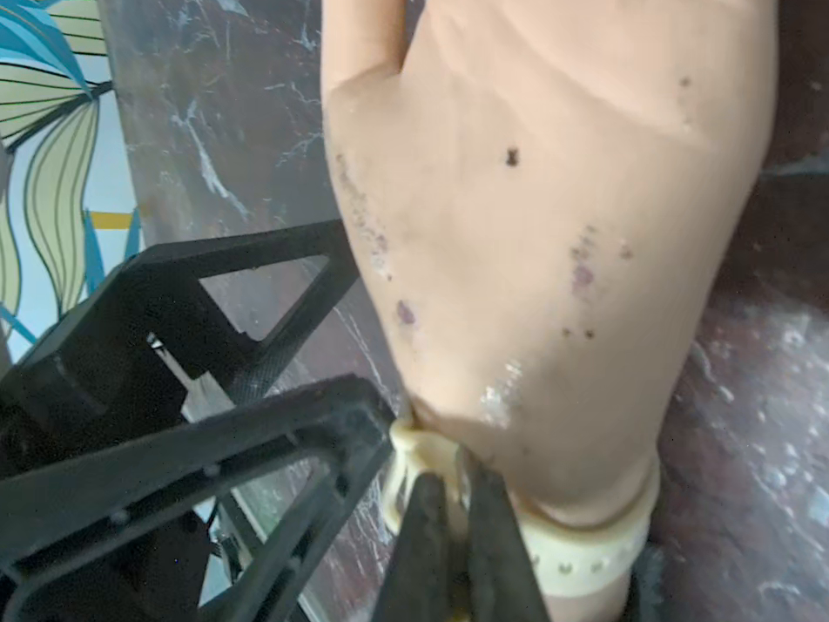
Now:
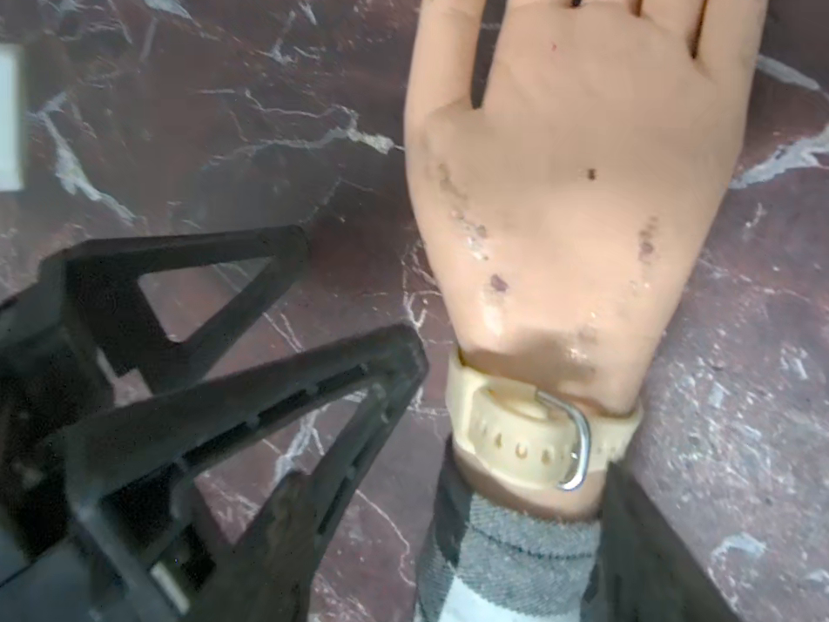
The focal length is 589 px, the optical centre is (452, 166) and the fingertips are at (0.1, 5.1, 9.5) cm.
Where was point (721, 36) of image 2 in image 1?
out of view
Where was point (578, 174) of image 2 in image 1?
[495, 158]
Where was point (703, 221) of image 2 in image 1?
[697, 233]
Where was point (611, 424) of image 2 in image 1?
[565, 539]
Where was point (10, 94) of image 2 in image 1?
out of view
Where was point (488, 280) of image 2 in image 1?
[395, 308]
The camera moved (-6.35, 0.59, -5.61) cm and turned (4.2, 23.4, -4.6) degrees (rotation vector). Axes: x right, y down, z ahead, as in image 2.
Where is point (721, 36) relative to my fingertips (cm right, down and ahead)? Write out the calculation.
In image 1: out of view, so can't triangulate
Depth by eye ~ 14.3 cm
Right of the camera ~ 6.5 cm
Down from the camera ~ -3.0 cm
Offset = (right, down, depth) - fingertips = (6.5, -3.0, 14.3) - (0.1, 5.1, 9.5) = (6.4, -8.1, 4.8) cm
Would closing now pinch that exact spot? no
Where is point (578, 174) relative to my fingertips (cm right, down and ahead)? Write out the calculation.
In image 1: (495, 158)
Lens distortion: small
Corrected for the turn = (495, 158) rotated by (-4.2, -23.4, 4.6) degrees = (245, 196)
Shift in x = 245 - 578 = -333 px
Pixels from centre = 245 - 452 = -207 px
Depth = (focal length * move right - pixels from centre * move ahead) / shift = (589 * (-6.35) - (-207) * (-5.61)) / (-333) = (-3740.15 - 1161.27) / (-333) = -4901.42 / (-333) = 14.7 cm
Right of the camera = (x - centre x) * depth / focal length = (578 - 452) * 14.7 / 589 = 3.1 cm
Down from the camera = (y - centre y) * depth / focal length = (174 - 166) * 14.7 / 589 = 0.2 cm
Offset = (right, down, depth) - fingertips = (3.1, 0.2, 14.7) - (0.1, 5.1, 9.5) = (3.0, -4.9, 5.2) cm
Would closing now pinch that exact spot? no
